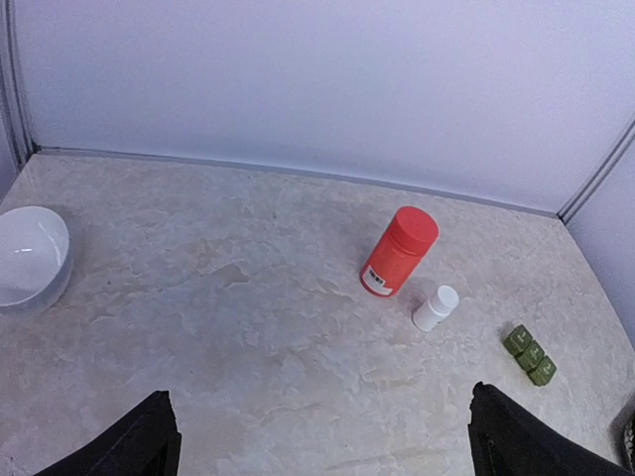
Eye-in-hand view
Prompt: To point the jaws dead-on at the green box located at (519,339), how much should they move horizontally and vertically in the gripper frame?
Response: Move 26.7 cm right and 21.0 cm down.

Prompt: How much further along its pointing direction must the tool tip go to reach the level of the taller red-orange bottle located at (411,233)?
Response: Roughly 25.1 cm ahead of the tips.

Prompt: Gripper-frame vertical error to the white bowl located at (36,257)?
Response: Move the gripper 5.8 cm down.

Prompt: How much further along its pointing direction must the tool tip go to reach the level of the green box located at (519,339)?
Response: Roughly 23.8 cm ahead of the tips.

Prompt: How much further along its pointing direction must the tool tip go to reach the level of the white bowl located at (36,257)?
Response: Roughly 19.1 cm ahead of the tips.

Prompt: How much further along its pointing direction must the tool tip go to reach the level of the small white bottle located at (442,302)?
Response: Roughly 23.3 cm ahead of the tips.

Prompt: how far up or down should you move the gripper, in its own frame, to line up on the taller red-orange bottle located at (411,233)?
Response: Shift 6.1 cm down.

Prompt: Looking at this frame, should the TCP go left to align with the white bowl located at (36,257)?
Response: yes

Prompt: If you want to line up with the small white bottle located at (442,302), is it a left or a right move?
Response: From what I can see, right.

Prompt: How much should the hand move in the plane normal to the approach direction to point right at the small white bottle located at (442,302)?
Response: Move 13.5 cm right and 13.6 cm down.

